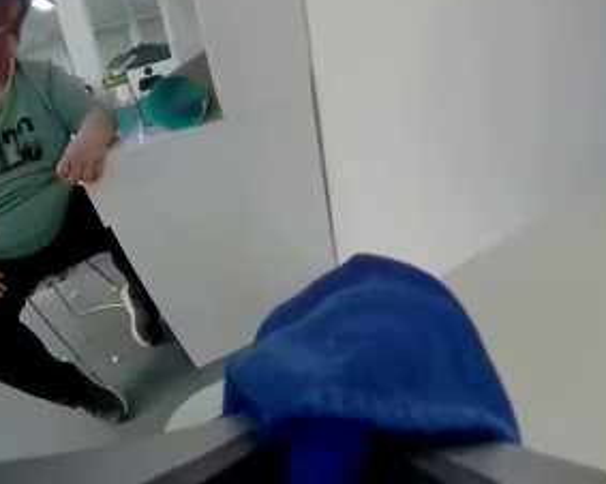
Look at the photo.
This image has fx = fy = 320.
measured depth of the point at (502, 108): 35.9 centimeters
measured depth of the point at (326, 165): 91.0 centimeters
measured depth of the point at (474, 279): 17.1 centimeters
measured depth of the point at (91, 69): 226.4 centimeters
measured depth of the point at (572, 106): 27.1 centimeters
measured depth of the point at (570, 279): 15.4 centimeters
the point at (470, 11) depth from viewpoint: 33.8 centimeters
